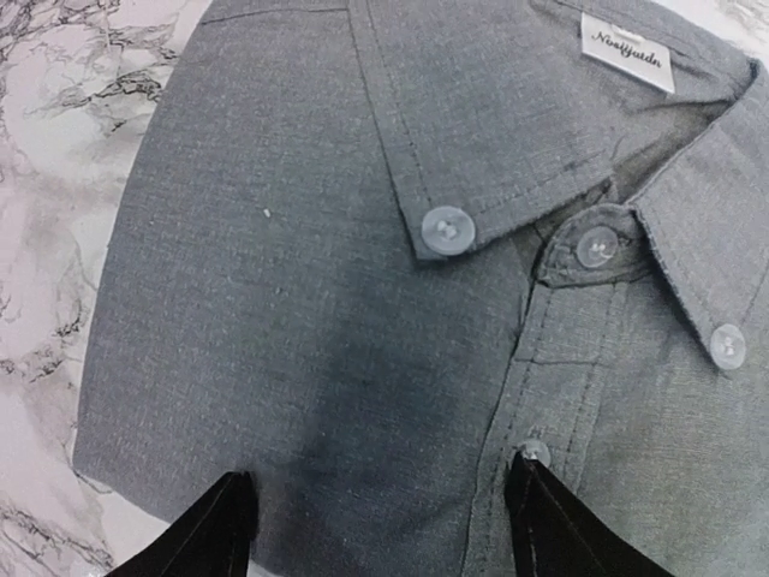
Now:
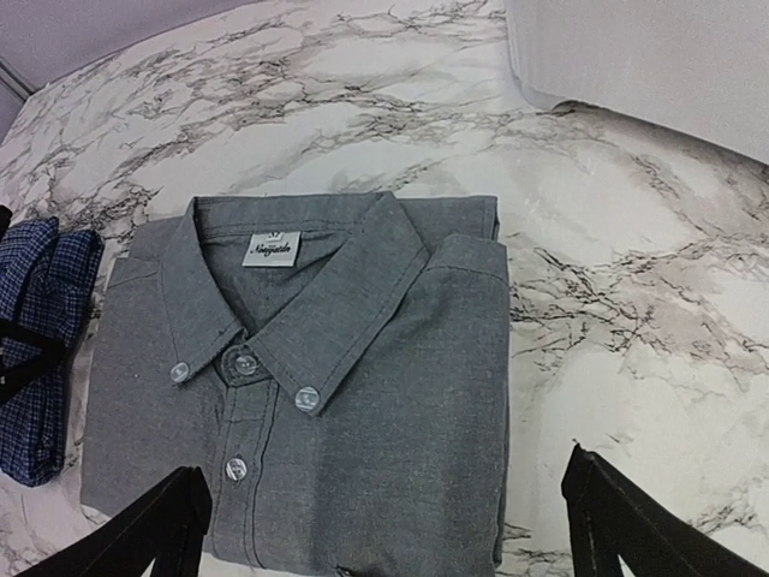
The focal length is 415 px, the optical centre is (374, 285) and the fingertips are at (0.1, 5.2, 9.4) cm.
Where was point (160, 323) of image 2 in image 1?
[367, 103]
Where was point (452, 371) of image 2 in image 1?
out of view
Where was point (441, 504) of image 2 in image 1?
out of view
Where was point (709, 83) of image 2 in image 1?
out of view
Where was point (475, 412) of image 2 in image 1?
out of view
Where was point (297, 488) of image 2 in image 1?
[656, 500]
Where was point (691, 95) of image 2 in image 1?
out of view
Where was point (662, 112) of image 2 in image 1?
out of view
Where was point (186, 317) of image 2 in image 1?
[462, 107]
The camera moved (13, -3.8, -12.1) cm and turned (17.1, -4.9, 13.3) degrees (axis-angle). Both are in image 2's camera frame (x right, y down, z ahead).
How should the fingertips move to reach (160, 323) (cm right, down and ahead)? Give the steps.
Match in image 1: (367, 103)
Lens distortion: too large to triangulate
Depth by eye: about 22.9 cm
Right of the camera: about -13.0 cm
Down from the camera: about 2.4 cm
From the fingertips = (right, down, depth) - fingertips = (-13.0, 2.4, 22.9) - (0.1, 5.2, 9.4) = (-13.1, -2.8, 13.5) cm
Would the fingertips close on that exact spot? no
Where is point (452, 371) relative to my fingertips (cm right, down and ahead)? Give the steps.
Match in image 1: out of view, so can't triangulate
Depth by eye: about 18.2 cm
Right of the camera: about 3.5 cm
Down from the camera: about 3.9 cm
From the fingertips = (right, down, depth) - fingertips = (3.5, 3.9, 18.2) - (0.1, 5.2, 9.4) = (3.4, -1.3, 8.8) cm
Would the fingertips close on that exact spot? no
